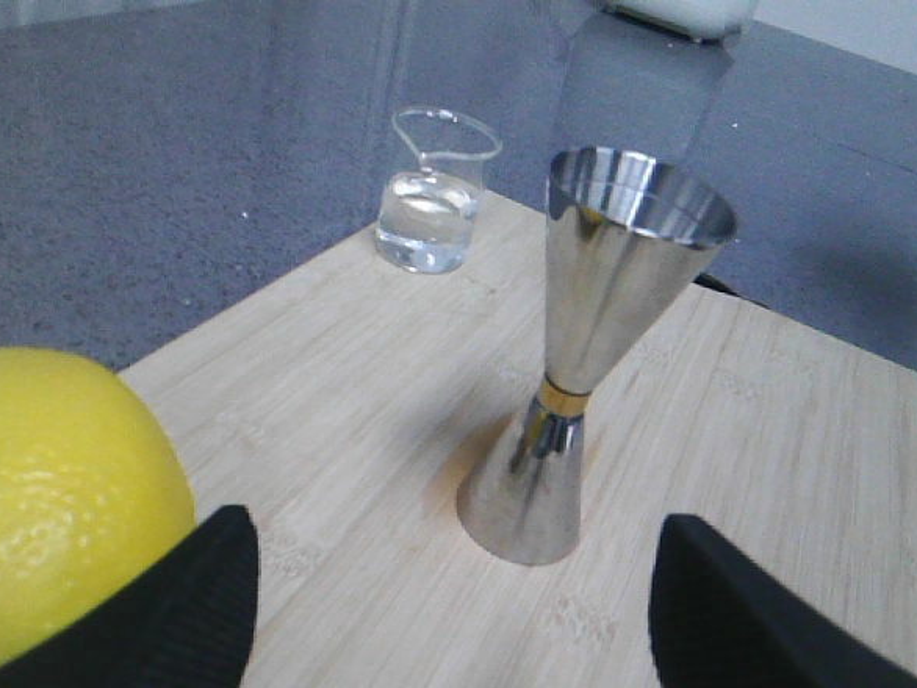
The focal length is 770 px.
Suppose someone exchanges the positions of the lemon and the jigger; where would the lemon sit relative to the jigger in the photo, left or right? right
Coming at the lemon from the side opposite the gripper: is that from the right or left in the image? left
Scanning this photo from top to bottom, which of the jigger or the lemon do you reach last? the lemon
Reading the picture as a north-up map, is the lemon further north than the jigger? no
